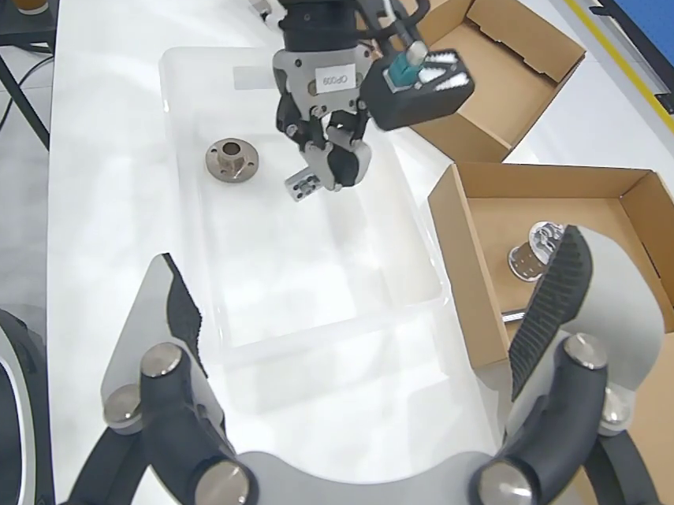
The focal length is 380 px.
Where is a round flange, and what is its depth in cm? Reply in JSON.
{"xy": [232, 163], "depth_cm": 39.0}
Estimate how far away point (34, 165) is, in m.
0.935
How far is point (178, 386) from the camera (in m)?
0.074
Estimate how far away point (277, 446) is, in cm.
29.3
